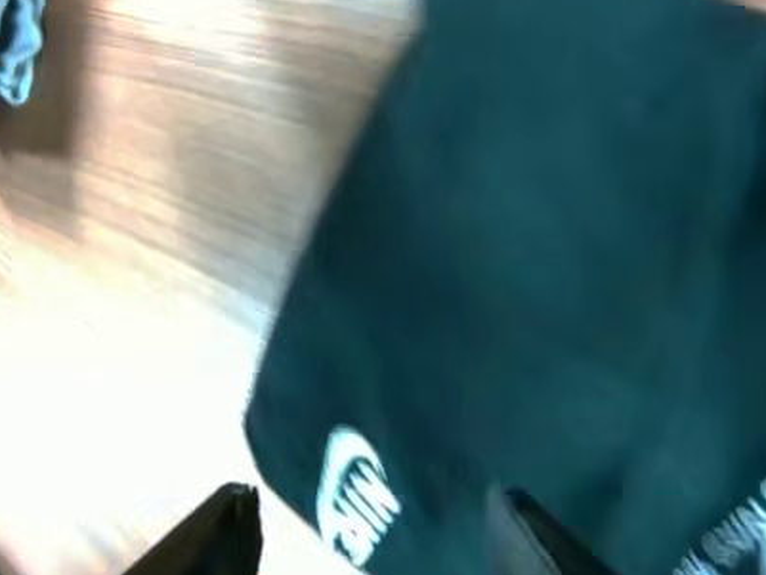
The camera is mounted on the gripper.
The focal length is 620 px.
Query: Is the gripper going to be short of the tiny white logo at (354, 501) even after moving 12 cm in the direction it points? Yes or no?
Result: No.
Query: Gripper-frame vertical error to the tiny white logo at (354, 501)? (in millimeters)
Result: Go 57 mm down.
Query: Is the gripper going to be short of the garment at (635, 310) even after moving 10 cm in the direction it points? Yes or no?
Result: No.
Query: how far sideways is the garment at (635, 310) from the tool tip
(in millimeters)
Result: Best guess: 59 mm right.
